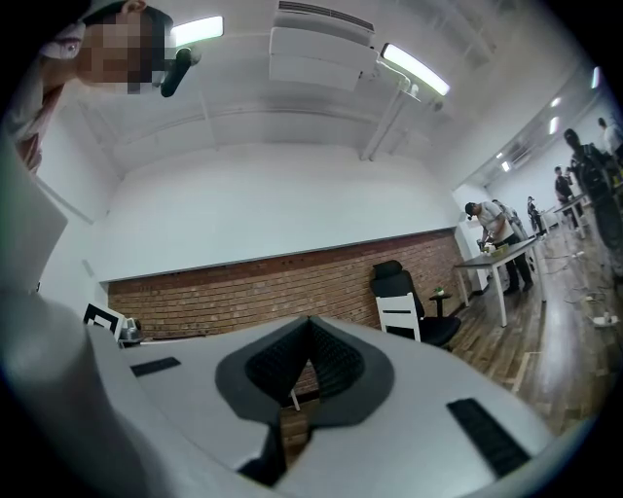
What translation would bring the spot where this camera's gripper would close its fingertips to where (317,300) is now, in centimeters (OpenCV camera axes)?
(5.5, 46.5, 124.2)

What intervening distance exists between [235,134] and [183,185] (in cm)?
90.8

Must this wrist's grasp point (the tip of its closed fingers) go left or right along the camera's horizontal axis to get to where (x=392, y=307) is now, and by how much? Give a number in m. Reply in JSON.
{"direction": "right", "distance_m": 0.605}

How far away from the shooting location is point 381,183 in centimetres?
192.5

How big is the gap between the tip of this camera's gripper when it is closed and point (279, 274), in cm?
131.1

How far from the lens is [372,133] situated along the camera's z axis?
192.9cm

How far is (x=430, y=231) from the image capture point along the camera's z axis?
1.91 m

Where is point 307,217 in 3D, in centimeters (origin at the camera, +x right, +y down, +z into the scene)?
(-5.8, -29.0, 147.7)

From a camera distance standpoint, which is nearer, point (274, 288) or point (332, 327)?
point (332, 327)

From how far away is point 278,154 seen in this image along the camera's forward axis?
171.0cm

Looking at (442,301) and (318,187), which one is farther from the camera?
(318,187)

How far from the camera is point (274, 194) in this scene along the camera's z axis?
1489mm

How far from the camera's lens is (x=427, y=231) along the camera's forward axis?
1835 millimetres

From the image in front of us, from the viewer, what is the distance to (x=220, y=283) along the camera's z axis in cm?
120.9

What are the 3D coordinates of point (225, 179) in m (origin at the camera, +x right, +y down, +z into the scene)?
(-0.986, -0.750, 1.433)

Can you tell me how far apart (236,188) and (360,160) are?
71.61 inches

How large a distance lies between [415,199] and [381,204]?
31.11 inches

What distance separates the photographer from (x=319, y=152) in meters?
1.88

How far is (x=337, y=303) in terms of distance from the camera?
54.00 inches

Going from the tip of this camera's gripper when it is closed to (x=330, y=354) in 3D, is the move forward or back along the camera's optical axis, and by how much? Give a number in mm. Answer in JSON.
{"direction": "back", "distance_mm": 26}

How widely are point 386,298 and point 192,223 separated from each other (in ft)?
6.18

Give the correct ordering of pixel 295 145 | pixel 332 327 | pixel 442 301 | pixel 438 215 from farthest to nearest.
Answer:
pixel 438 215 > pixel 295 145 > pixel 442 301 > pixel 332 327

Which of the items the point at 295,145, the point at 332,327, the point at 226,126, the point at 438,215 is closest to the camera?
the point at 332,327

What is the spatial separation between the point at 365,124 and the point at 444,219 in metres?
2.05

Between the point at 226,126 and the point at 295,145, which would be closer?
the point at 226,126

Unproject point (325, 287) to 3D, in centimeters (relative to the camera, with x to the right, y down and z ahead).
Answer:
(12.6, 40.9, 140.7)

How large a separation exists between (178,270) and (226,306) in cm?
56.5
